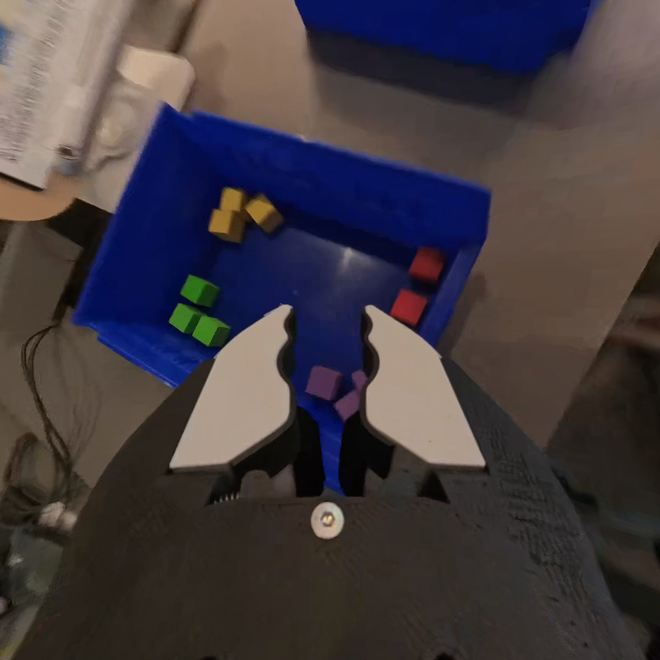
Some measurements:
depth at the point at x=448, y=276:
0.219 meters
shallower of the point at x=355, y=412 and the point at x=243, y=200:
the point at x=355, y=412
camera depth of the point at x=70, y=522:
0.406 meters
